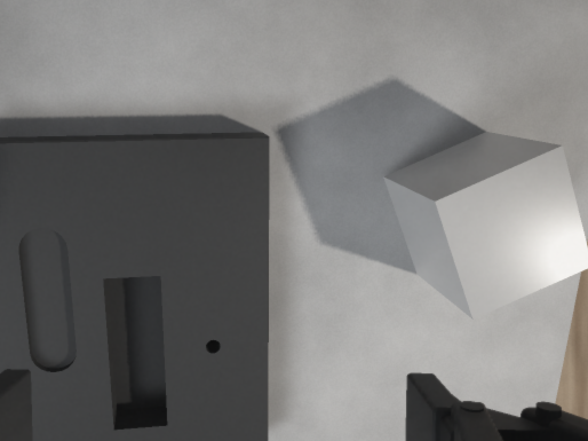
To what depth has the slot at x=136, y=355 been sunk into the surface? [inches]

0.6

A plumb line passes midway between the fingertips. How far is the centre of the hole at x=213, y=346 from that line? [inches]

1.2

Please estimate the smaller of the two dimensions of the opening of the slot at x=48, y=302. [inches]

0.7

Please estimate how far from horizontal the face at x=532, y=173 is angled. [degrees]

0

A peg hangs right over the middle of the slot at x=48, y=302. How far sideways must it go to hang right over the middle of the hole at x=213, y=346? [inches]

2.7

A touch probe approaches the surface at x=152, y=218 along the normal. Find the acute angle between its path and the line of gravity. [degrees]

0

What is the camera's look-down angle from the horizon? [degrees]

71

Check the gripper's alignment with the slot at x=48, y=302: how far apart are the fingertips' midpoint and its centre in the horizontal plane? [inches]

2.3

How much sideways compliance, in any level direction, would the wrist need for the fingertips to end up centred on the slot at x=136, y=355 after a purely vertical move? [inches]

1.6

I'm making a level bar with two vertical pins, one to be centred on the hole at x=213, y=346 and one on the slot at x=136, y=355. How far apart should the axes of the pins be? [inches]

1.2

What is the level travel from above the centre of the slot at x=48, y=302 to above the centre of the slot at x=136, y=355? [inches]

1.6

